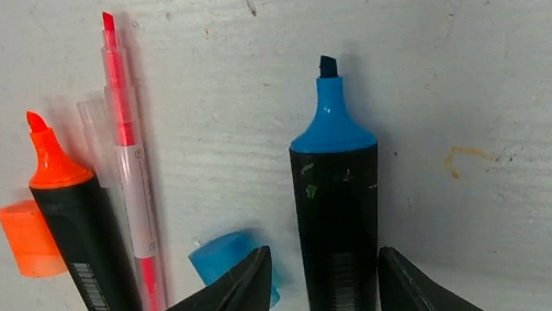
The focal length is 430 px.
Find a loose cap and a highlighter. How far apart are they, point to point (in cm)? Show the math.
Loose cap: at (29, 237), depth ≈ 18.1 cm
Highlighter: at (78, 223), depth ≈ 16.8 cm
Difference in the image plane ≈ 3.0 cm
Depth difference = 18.1 − 16.8 = 1.3 cm
Straight-line distance = √(difference in the image plane² + depth difference²) = √(3.0² + 1.3²) = 3.3 cm
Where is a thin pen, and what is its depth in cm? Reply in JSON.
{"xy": [131, 179], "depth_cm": 16.2}
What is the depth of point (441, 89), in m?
0.130
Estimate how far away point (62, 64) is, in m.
0.159
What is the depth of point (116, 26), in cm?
14.7
